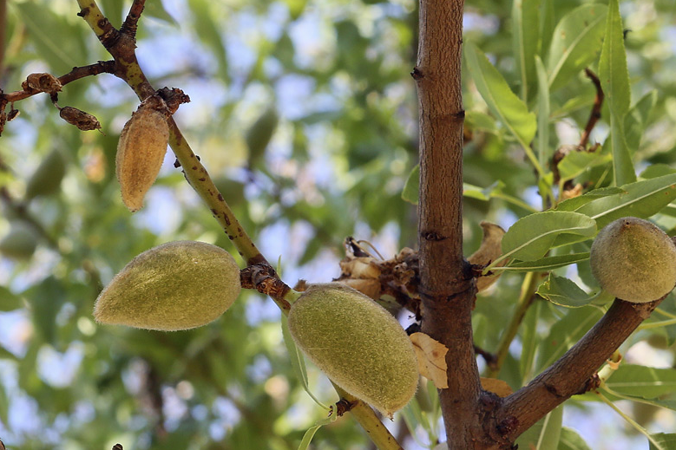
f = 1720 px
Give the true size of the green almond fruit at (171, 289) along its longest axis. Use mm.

It measures roughly 39mm.

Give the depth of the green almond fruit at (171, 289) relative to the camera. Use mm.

Roughly 451mm.

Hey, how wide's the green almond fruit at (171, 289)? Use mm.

I'd estimate 23mm.

